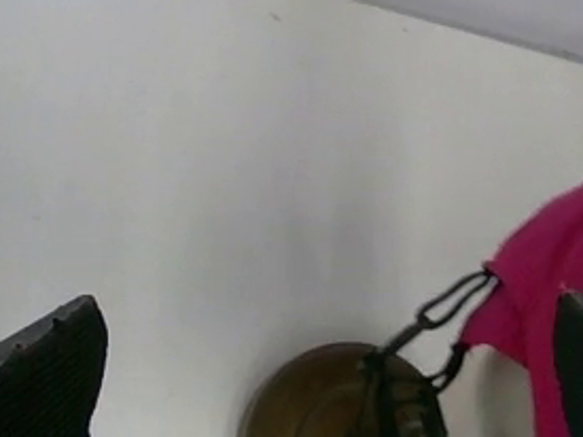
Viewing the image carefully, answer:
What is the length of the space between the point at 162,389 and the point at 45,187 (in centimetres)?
15.3

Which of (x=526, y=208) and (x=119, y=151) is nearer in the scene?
(x=119, y=151)

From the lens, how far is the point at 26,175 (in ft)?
1.813

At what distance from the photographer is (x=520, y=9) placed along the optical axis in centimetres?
70.2

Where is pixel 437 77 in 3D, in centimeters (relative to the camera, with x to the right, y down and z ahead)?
(12.4, -11.9, 69.2)

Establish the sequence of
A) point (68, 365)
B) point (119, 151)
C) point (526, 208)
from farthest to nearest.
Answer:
point (526, 208) → point (119, 151) → point (68, 365)

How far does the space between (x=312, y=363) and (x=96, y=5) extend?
29.9 cm

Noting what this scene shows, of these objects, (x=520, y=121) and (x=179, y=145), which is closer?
(x=179, y=145)

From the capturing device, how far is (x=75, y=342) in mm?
135

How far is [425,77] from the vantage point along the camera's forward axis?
68.8cm

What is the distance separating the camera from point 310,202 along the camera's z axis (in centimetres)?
61.6

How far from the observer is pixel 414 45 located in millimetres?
693

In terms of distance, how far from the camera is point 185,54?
0.618 m

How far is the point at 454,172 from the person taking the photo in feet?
2.191

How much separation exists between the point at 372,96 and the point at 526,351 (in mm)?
475

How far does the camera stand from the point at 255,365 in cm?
56.5

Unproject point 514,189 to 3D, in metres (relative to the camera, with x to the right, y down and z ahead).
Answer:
(0.187, -0.024, 0.685)

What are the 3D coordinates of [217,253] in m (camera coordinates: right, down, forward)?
(-0.051, 0.024, 0.581)

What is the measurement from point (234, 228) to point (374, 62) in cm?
19.1

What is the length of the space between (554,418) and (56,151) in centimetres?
44.0

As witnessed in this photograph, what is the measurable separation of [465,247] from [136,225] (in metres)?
0.257

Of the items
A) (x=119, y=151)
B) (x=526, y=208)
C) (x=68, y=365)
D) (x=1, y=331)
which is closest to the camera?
(x=68, y=365)
